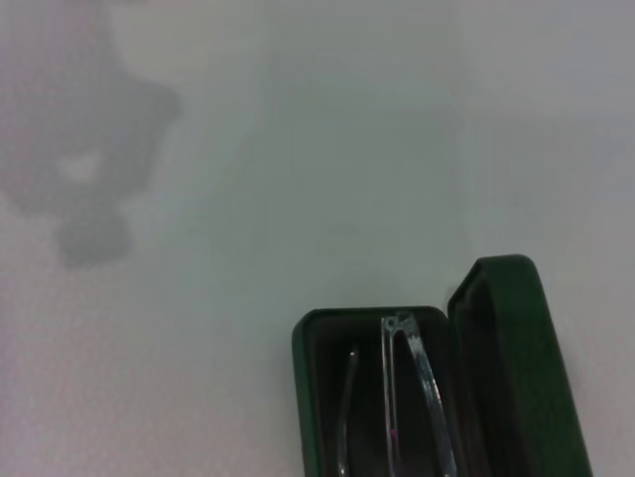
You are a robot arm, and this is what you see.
How far back is point (434, 165) relative to the case located at (461, 397), as seen by the camera?
roughly 57 millimeters
Point (1, 310) vs point (609, 269), which is nearer the lens?
point (1, 310)
Depth estimate for point (250, 243), please.
roughly 259 millimeters
Estimate the distance between the camera and point (317, 336).
roughly 242 millimeters
How far is point (582, 378) from where the picture was taken?
roughly 281 millimeters
Need depth of point (475, 219) from the camera.
roughly 292 millimeters
